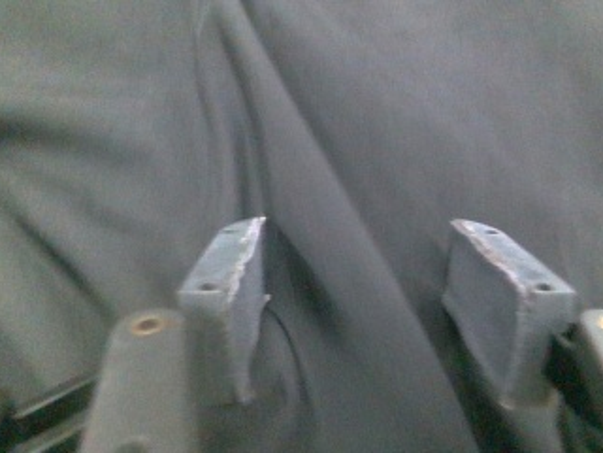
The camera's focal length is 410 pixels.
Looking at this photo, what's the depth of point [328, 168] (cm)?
Around 14.1 centimeters.
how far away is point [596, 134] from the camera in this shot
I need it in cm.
It's roughly 14.8 centimeters from the lens.
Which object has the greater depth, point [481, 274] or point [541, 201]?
It would be point [541, 201].
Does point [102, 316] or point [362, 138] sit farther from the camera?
That's point [362, 138].
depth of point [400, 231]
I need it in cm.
Its depth is about 13.5 centimeters.
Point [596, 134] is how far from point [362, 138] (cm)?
8.9 centimeters or so.
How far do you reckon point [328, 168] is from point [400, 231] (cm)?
Straight line: 3.2 centimeters.
